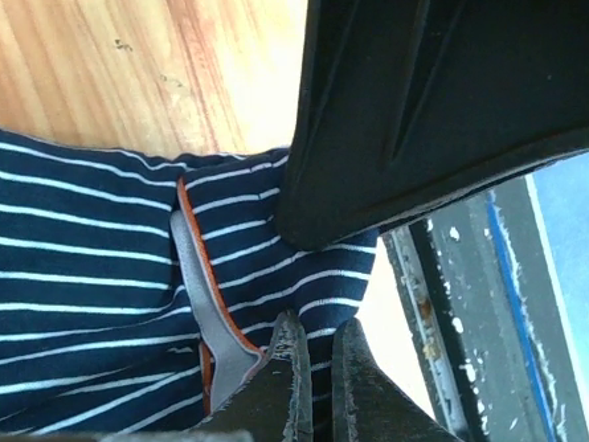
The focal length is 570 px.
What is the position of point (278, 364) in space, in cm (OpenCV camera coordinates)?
(-0.3, 2.7, 10.6)

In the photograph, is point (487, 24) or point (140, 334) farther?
point (140, 334)

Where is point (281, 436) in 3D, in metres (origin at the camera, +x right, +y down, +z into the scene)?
(-0.002, 0.029, 0.074)

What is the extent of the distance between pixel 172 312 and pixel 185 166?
4.0cm

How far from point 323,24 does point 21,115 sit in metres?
0.071

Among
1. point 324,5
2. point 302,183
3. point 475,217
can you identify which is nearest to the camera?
point 324,5

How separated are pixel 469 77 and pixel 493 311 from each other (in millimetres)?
211

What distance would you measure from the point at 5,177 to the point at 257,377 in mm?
68

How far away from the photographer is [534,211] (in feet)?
1.113

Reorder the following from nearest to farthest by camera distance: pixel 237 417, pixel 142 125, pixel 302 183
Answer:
pixel 237 417
pixel 302 183
pixel 142 125

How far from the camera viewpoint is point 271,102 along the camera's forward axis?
7.63 inches

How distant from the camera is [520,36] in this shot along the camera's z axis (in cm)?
9.4

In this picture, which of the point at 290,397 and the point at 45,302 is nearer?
the point at 290,397

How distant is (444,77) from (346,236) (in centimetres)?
4.1

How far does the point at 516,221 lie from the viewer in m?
0.316

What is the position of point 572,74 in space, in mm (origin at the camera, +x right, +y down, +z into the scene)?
(44, -23, 89)

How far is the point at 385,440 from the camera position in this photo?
0.073 meters

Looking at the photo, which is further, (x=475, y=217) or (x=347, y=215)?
(x=475, y=217)

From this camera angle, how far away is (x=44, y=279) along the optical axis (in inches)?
4.90

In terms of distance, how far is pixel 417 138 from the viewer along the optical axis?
110 millimetres

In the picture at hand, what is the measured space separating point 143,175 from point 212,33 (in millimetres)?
58

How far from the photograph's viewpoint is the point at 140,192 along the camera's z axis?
0.145 meters

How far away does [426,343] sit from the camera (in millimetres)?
270
